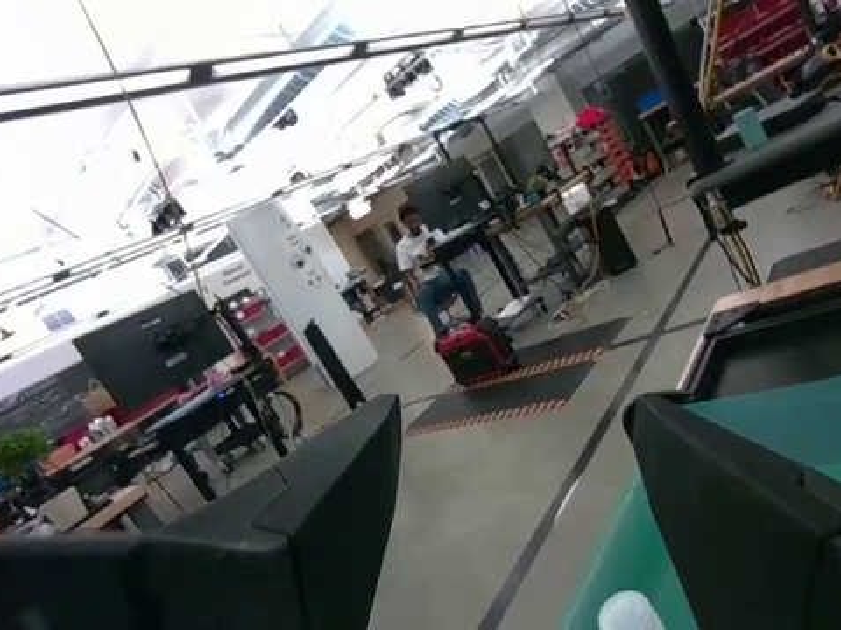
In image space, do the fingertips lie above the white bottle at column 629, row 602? yes
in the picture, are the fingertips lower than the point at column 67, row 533 no
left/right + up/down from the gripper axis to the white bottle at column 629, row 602 right by 8.2 cm / down by 21.0 cm
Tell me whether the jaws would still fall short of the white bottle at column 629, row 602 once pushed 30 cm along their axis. no
